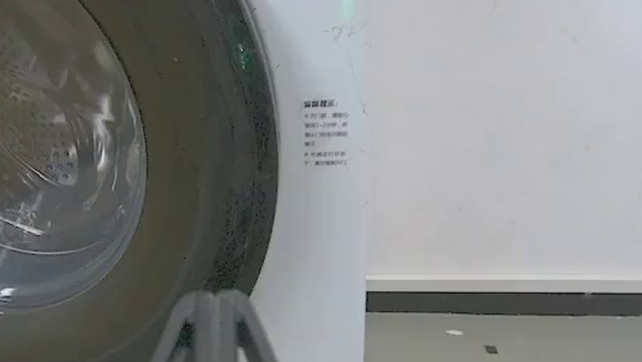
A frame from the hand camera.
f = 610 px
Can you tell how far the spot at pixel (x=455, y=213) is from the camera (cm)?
102.5 cm
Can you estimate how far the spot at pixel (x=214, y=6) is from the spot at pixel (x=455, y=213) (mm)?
725 mm
